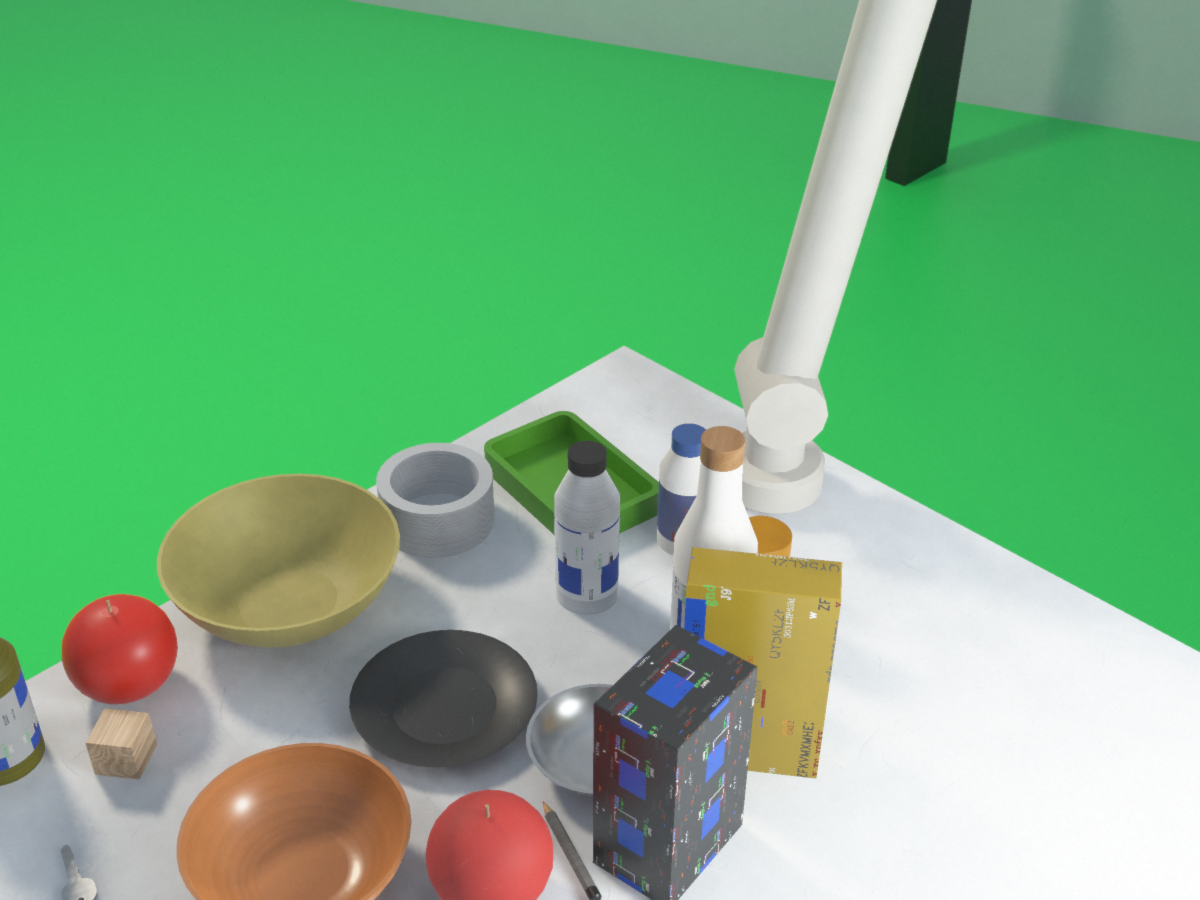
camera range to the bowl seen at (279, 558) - 1256 millimeters
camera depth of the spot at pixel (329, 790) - 1043 millimeters
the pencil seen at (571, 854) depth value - 1013 millimeters
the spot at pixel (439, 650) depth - 1165 millimeters
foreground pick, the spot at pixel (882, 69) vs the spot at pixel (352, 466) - The spot at pixel (882, 69)
